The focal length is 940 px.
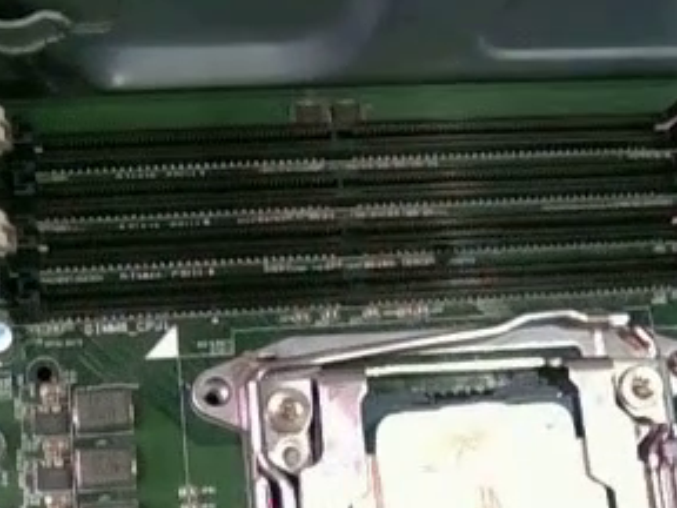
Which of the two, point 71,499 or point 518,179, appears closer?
point 71,499

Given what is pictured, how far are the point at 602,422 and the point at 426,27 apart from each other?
0.082 m

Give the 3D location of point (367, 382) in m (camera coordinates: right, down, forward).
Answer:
(0.005, 0.025, 0.180)

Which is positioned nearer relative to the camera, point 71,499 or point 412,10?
point 71,499

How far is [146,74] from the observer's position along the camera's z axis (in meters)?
0.190

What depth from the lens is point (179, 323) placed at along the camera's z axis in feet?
0.583

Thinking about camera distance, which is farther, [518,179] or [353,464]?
[518,179]

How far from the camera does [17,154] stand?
171 mm

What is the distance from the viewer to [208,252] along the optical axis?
0.181 m

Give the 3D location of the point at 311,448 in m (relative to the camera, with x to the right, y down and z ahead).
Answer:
(-0.005, 0.036, 0.172)

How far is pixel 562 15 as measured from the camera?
192mm

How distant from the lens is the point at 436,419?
0.176m

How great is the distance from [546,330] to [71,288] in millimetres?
93

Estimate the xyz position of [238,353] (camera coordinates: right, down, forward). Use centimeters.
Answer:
(-1.9, 1.9, 17.8)

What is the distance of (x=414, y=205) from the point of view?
19.5 centimetres

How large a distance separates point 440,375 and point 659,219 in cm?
5.8

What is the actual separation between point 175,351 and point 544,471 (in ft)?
0.237

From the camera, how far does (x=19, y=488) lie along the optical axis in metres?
0.161

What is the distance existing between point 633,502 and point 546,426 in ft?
0.071

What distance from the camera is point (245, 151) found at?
0.189 meters
